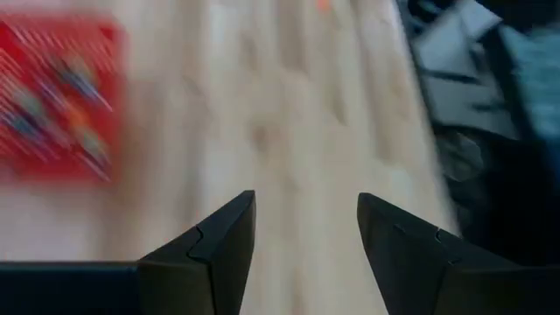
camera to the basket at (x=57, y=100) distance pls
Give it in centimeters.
26.8
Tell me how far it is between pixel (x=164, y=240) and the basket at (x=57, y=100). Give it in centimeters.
17.0
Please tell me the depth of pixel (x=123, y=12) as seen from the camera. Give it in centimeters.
33.0
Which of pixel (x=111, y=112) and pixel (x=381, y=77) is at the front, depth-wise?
pixel (x=111, y=112)
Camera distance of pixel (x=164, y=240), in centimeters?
25.9
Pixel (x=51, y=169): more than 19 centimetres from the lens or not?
yep
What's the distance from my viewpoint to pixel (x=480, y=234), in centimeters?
35.3
